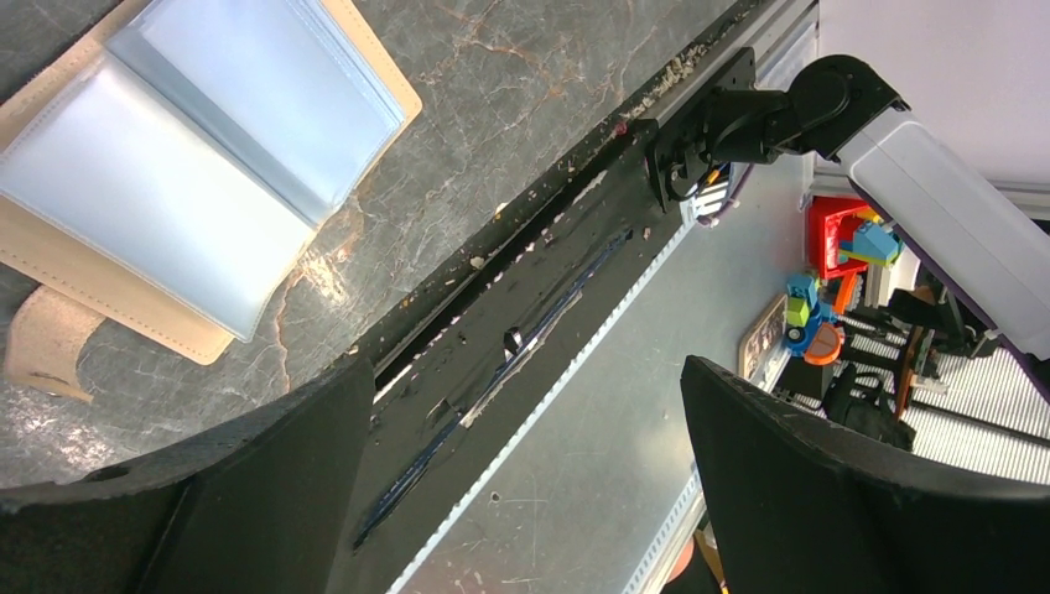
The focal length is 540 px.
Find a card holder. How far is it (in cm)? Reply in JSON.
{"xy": [114, 170], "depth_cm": 17.6}
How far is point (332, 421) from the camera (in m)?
0.12
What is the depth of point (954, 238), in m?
0.37
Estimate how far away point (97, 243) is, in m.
0.17
